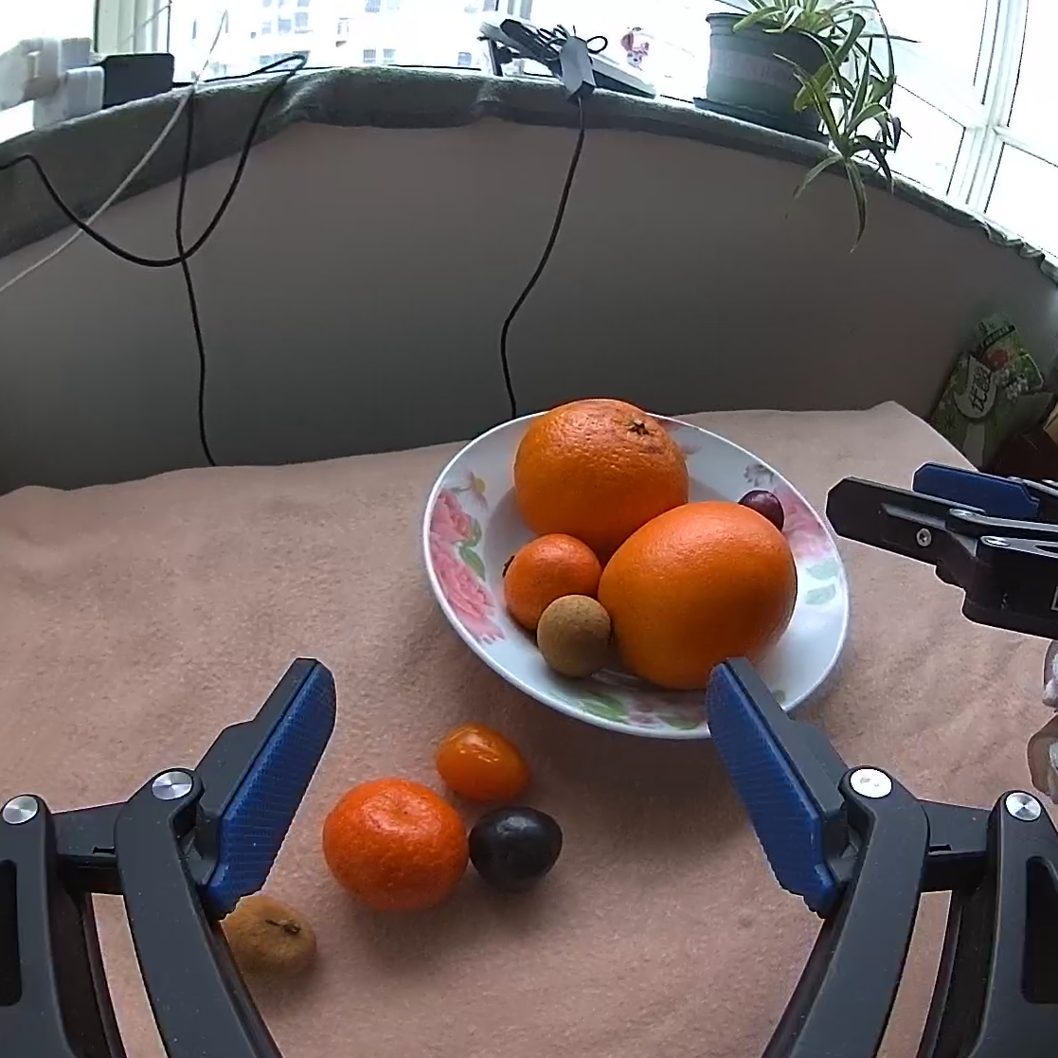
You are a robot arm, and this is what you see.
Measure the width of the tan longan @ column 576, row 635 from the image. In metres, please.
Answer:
0.023 metres
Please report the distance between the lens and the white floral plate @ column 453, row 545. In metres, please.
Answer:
0.221 metres
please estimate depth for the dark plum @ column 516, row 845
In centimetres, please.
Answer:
14.2 centimetres
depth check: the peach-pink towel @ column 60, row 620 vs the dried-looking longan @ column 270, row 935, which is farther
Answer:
the peach-pink towel
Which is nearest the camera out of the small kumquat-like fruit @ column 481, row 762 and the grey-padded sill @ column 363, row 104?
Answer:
the small kumquat-like fruit
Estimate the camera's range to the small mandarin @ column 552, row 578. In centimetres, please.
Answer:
19.9 centimetres
